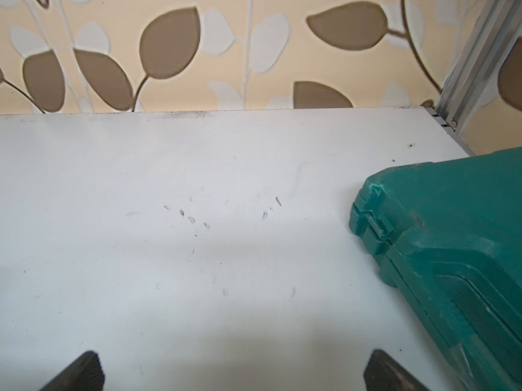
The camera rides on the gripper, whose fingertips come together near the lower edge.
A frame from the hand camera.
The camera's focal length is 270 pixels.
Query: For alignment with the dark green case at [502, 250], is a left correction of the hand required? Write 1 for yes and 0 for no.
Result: 0
